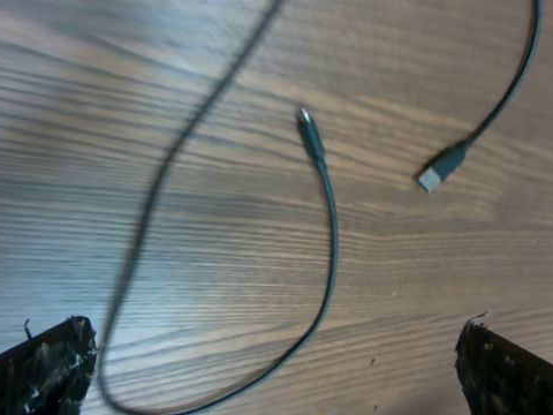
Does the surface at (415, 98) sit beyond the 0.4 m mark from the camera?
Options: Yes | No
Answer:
No
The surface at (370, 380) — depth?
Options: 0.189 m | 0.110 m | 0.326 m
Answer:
0.326 m
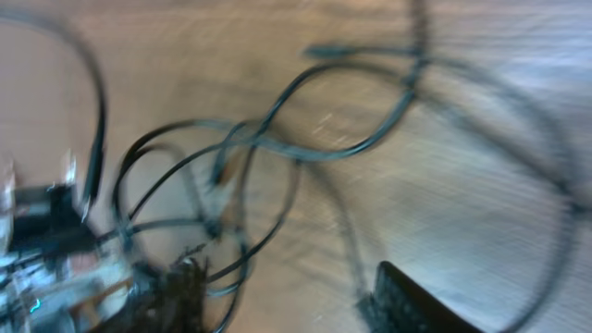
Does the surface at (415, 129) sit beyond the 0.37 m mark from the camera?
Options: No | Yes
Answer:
No
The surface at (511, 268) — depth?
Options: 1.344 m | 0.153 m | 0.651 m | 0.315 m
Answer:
0.153 m
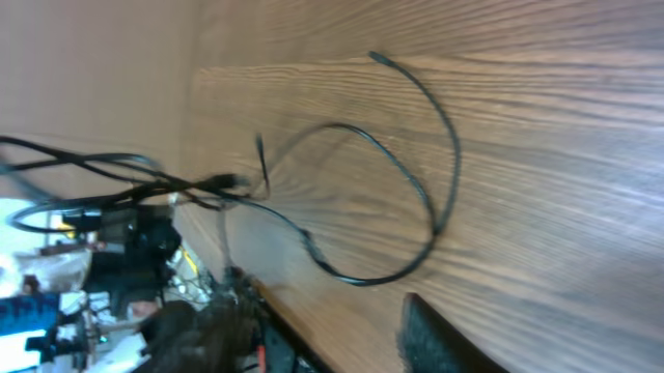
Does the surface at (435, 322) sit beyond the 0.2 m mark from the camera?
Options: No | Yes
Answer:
No
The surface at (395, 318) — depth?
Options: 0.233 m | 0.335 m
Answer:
0.335 m
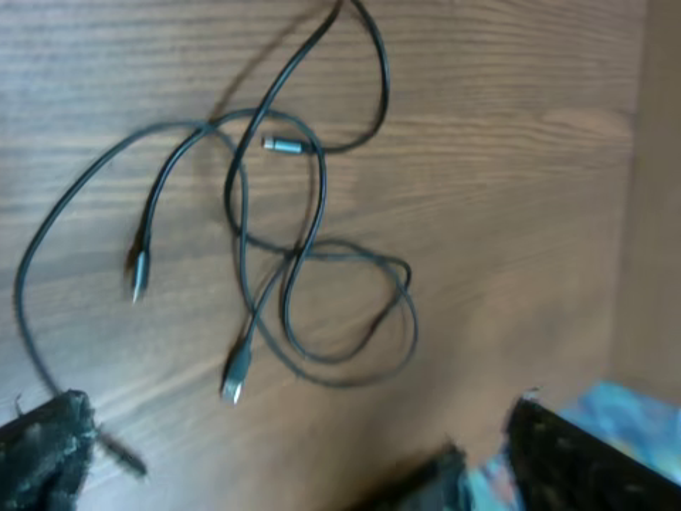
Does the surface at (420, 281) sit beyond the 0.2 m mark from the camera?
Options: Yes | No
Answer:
Yes
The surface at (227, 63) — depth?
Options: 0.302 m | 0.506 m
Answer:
0.302 m
